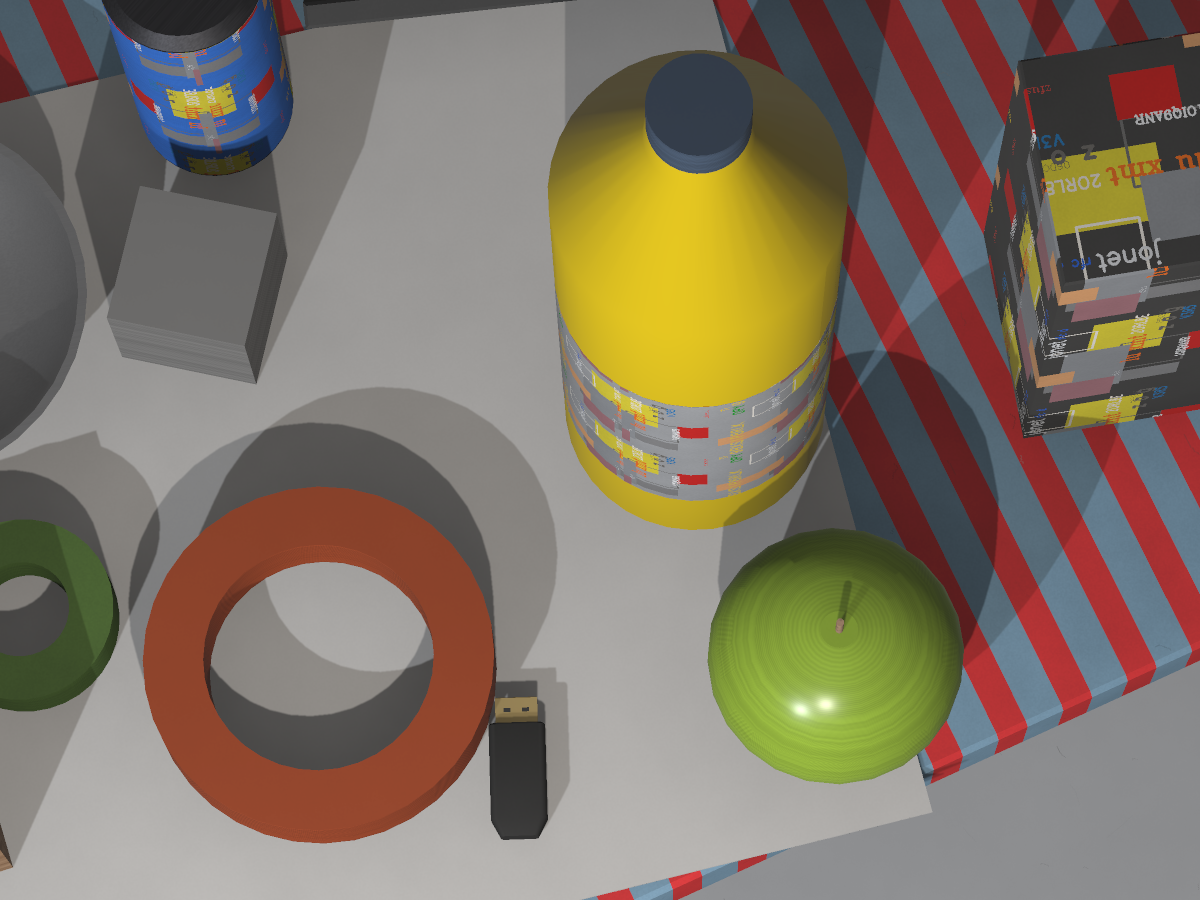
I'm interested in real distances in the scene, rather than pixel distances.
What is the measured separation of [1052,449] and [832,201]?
0.839ft

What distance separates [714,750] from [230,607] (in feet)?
0.553

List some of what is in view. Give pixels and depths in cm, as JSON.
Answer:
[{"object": "bottle", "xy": [696, 284], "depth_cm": 140.7}]

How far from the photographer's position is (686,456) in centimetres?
155.4

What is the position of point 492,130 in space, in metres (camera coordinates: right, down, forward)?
(-0.037, -0.110, 1.685)

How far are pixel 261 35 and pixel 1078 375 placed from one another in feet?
0.939

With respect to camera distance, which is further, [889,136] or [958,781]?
[958,781]

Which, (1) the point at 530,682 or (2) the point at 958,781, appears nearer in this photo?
(1) the point at 530,682

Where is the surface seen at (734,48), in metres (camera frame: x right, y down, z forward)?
(0.046, -0.139, 1.692)

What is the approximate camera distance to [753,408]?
1512mm

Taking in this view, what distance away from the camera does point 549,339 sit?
1.665 meters

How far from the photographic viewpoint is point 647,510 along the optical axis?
5.360ft

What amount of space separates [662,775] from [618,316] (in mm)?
248

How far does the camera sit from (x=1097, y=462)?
165.2cm

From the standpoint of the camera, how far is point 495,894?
5.302 ft

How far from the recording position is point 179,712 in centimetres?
160.9

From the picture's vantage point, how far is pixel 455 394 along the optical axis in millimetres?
1660

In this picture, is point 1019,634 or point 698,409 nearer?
point 698,409
